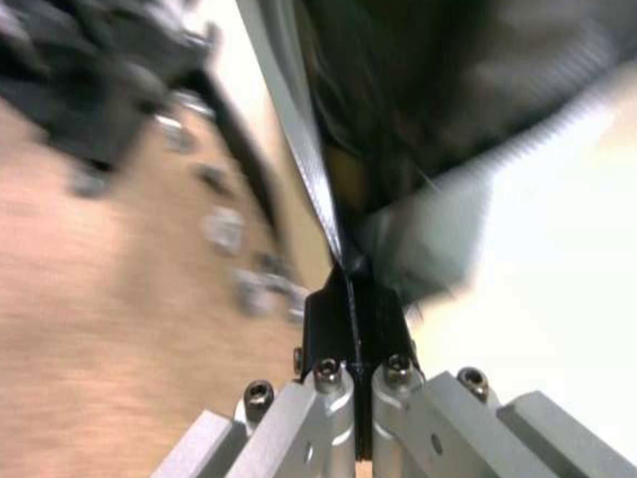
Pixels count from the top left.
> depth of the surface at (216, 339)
39.9 cm
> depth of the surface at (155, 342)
35.4 cm
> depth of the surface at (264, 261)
52.2 cm
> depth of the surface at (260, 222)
56.8 cm
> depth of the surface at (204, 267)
45.0 cm
